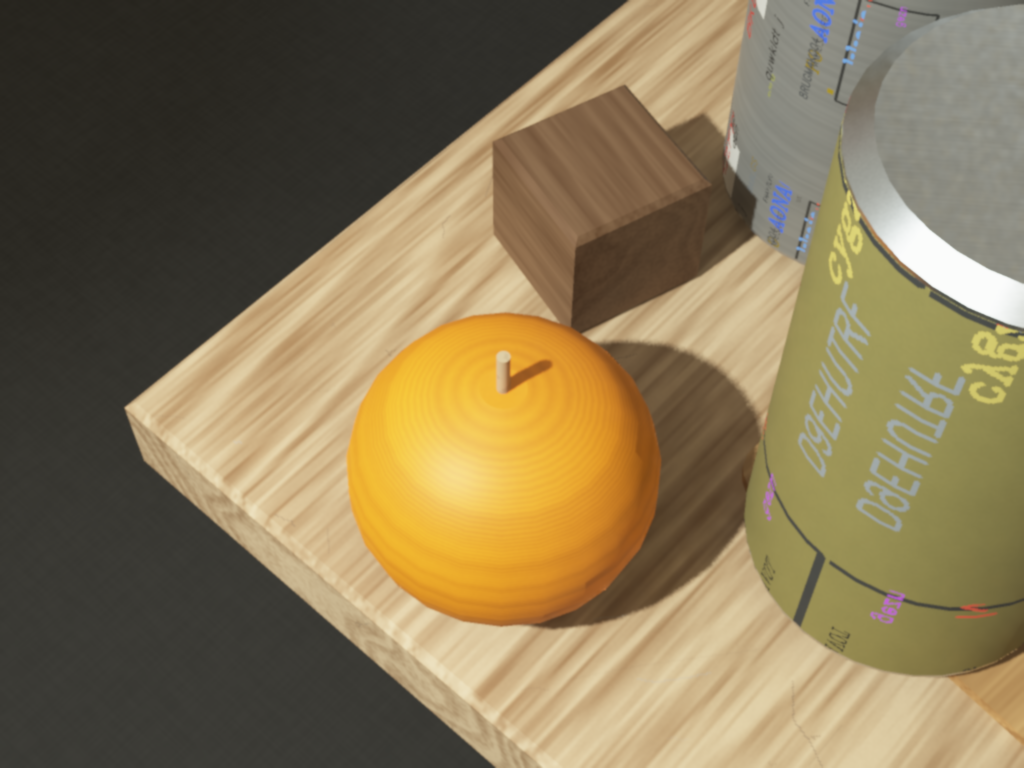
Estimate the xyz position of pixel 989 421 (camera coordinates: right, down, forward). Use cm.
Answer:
(7.1, 0.6, 23.2)

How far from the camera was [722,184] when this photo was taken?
0.387 metres

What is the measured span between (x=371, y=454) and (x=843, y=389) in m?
0.089

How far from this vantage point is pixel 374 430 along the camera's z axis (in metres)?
0.291

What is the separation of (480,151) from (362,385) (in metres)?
0.076

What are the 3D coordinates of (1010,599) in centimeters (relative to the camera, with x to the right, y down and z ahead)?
(9.0, 3.9, 28.0)

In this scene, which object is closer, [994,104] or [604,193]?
[994,104]

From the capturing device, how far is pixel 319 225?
139.5cm

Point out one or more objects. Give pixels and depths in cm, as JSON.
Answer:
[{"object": "cube", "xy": [598, 208], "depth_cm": 33.6}]

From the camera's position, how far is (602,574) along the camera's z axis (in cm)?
29.3

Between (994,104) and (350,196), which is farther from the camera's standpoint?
(350,196)

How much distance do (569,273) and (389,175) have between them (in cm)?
110.7

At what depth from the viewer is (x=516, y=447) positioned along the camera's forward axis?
0.279 m

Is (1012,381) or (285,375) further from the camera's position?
(285,375)

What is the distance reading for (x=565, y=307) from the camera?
353 mm

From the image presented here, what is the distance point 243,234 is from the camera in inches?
54.70

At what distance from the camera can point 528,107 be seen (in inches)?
15.81

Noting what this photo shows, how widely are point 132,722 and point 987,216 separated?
1014mm
